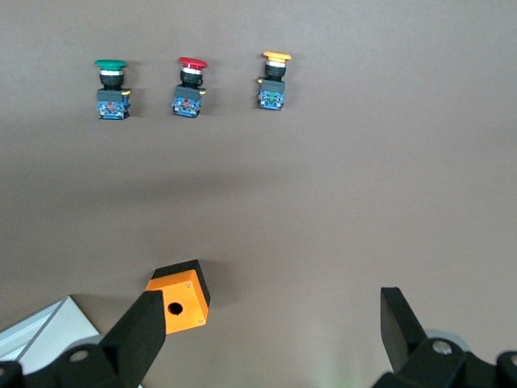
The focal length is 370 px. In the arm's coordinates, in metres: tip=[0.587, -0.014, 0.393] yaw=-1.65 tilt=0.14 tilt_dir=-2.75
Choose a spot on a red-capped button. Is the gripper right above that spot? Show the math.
Red-capped button: at (194, 64)
Going straight down, the gripper lands at: (269, 137)
Offset right in the picture ≈ -0.096 m
Offset up in the picture ≈ 0.107 m
Picture right, in the arm's axes = (cos(yaw), sin(yaw)) = (cos(-1.65), sin(-1.65)) = (-0.079, -0.997)
Picture up, in the arm's axes = (-sin(yaw), cos(yaw)) = (0.997, -0.079)
Move = offset right × picture right + offset up × picture up = -0.096 × (-0.079, -0.997) + 0.107 × (0.997, -0.079) = (0.114, 0.087) m
Goal = tip + move = (0.587, -0.014) + (0.114, 0.087) = (0.701, 0.073) m
Length of the move = √(0.114² + 0.087²) = 0.143 m
Lined up (within 0.02 m)? 0.143 ≥ 0.02, so no
